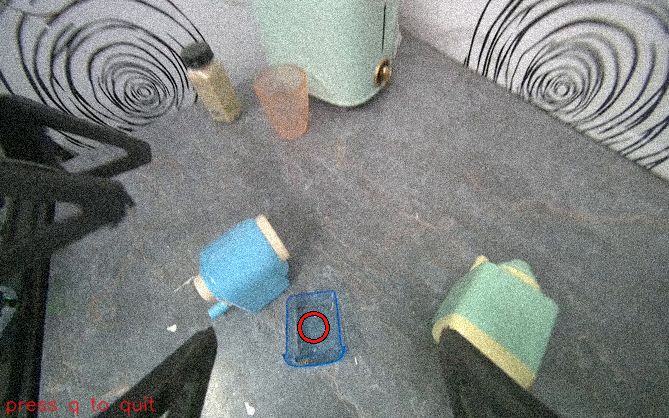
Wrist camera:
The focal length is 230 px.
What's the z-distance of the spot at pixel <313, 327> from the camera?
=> Around 24 centimeters.
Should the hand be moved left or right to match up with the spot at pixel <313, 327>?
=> Easy: left.
